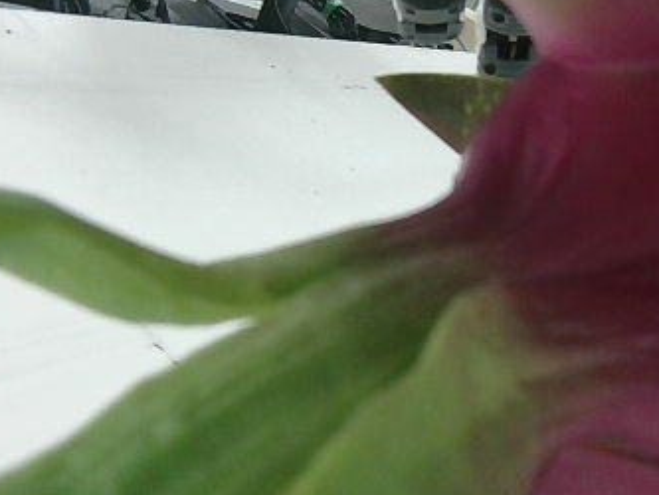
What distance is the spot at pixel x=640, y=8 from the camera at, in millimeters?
95 millimeters
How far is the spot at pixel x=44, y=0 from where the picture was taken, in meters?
0.922 meters
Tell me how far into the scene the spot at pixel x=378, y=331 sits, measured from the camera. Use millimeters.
105 millimeters
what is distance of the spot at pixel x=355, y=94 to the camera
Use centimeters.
101.7 centimeters
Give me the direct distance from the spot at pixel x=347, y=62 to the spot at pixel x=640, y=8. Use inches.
40.9 inches
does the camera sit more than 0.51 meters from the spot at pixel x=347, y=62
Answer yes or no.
Yes
